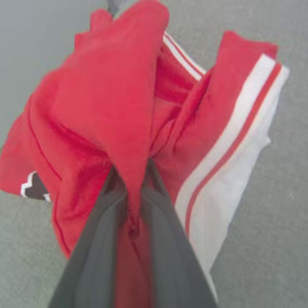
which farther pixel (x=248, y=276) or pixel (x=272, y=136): Pixel (x=272, y=136)
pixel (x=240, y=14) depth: 20.1 centimetres
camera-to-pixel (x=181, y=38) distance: 19.8 centimetres
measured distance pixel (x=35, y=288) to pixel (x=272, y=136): 21.3 centimetres
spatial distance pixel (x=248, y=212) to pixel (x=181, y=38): 16.4 centimetres
